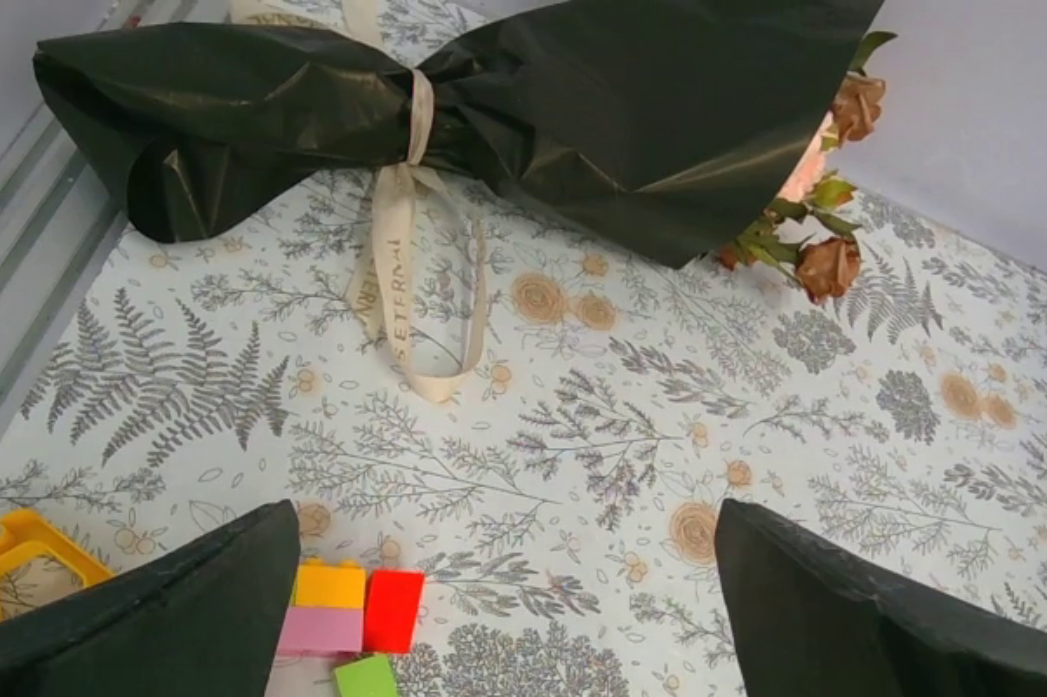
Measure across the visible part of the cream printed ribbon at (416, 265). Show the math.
Actual size ~ 18.8 cm
Endpoints: (416, 70), (416, 391)
Size in the image = 391 - 70 = 321 px
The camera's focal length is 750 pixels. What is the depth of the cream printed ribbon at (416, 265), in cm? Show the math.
Distance from the camera = focal length * actual size / size in the image = 750 * 18.8 / 321 = 43.9 cm
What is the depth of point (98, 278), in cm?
40.5
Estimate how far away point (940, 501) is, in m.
0.541
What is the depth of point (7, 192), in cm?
43.7
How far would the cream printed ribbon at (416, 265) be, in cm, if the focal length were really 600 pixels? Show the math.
Distance from the camera = focal length * actual size / size in the image = 600 * 18.8 / 321 = 35.1 cm
